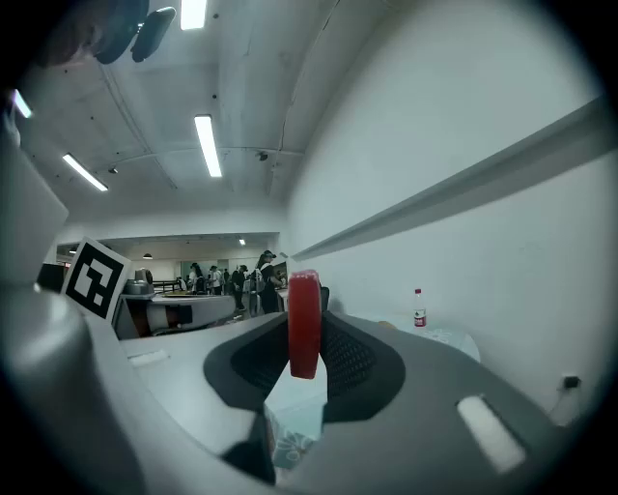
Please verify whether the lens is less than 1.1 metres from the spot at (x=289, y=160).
no
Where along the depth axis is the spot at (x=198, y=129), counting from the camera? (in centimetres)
122.9
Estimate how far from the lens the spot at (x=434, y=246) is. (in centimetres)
74.2
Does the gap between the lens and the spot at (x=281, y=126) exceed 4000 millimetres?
no
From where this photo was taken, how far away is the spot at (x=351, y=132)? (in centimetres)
112.1
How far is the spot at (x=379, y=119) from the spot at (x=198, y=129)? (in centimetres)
197.1
